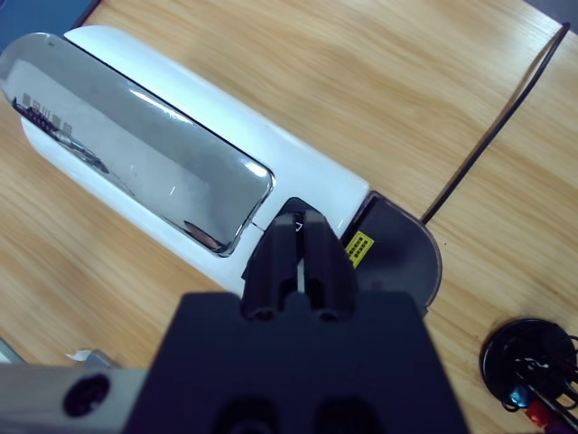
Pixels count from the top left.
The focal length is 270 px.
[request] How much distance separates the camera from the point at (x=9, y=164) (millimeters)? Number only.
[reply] 403
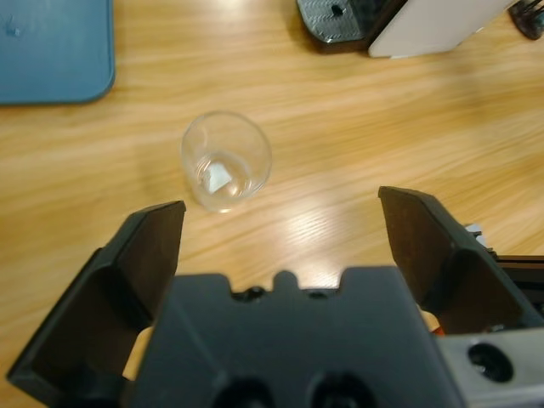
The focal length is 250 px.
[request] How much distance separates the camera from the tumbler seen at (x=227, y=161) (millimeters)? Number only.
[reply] 284
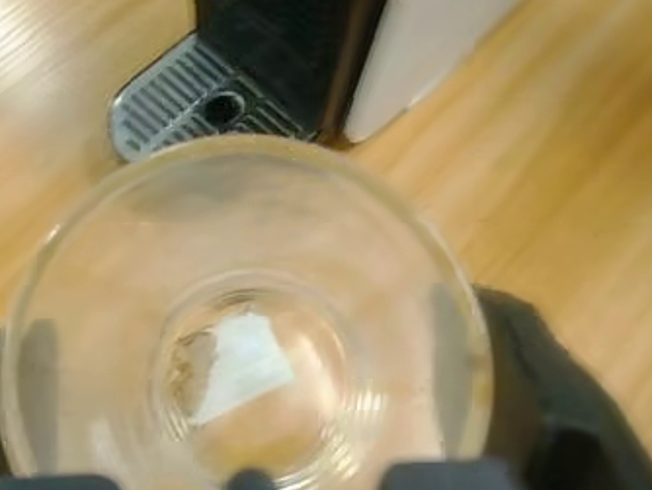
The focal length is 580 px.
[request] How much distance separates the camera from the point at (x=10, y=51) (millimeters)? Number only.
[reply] 310
